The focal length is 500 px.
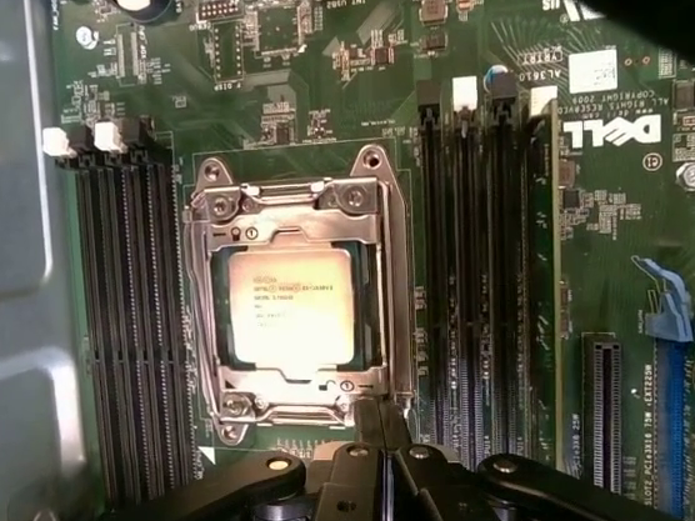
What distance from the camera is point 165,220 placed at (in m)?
0.173

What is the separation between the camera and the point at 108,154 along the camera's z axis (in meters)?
0.162

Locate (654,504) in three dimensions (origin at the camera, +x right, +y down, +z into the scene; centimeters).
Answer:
(9.5, 7.6, 15.3)

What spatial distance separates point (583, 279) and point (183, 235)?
13.4 centimetres

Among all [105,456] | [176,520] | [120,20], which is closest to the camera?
[176,520]

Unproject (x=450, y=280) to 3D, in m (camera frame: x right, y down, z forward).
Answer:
(0.033, 0.006, 0.158)

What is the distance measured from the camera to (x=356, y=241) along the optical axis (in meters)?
0.158

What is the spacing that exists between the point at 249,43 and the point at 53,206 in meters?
0.094

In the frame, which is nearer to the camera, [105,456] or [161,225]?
[161,225]

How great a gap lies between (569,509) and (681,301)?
7.4 cm

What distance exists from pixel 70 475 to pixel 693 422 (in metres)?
0.218

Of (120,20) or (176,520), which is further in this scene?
(120,20)

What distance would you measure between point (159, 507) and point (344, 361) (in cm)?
8.5

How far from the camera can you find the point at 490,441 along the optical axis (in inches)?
6.36

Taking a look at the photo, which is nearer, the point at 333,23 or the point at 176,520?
the point at 176,520

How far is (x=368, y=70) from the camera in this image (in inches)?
6.21

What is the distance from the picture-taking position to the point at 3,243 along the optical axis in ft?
0.528

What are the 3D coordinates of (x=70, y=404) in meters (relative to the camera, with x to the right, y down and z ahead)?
(-0.110, 0.057, 0.192)

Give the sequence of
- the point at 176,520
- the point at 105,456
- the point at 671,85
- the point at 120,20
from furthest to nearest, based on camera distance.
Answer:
the point at 105,456, the point at 120,20, the point at 671,85, the point at 176,520

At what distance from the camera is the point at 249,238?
0.164 meters

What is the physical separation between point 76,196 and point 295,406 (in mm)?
110

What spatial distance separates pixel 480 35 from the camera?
151mm

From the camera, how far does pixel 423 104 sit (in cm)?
13.9
